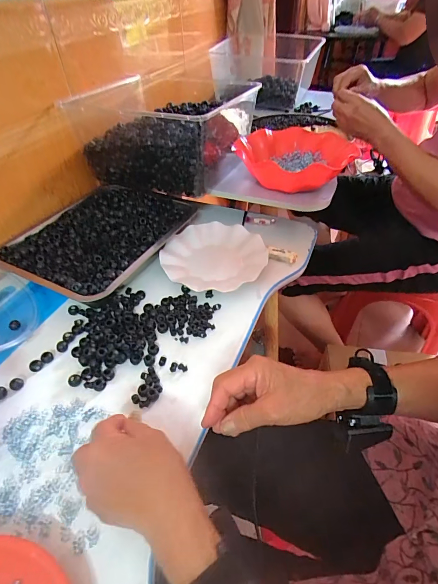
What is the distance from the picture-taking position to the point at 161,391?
0.412 m

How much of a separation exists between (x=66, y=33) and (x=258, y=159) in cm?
44.3

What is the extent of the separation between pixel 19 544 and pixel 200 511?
18.0 centimetres

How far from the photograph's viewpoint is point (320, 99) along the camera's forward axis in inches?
43.30

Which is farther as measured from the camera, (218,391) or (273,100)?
(273,100)

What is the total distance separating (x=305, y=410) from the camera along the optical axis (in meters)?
0.316

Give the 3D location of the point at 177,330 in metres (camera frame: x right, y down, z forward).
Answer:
(-0.060, 0.056, 0.476)

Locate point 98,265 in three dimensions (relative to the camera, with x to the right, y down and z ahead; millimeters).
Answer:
(-198, -44, 539)

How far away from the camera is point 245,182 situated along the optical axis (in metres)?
0.656

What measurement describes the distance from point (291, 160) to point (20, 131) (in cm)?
50.7

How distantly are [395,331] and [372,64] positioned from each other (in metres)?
1.908

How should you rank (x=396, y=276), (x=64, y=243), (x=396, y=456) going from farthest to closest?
(x=396, y=276) > (x=64, y=243) > (x=396, y=456)

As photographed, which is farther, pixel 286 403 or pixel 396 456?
pixel 396 456

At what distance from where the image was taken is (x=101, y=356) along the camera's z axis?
1.413ft

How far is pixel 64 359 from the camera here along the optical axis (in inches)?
17.60

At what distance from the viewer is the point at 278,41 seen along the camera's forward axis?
1.201 meters

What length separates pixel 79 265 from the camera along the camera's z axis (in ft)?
1.771

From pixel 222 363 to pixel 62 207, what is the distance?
1.526 feet

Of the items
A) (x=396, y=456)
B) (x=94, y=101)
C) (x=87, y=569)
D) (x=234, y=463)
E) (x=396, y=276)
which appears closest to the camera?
(x=87, y=569)

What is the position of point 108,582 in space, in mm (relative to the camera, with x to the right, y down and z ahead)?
(-96, 252, 286)

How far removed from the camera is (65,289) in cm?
47.7

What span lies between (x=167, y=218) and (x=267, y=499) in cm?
49.1

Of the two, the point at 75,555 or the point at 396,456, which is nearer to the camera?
the point at 75,555
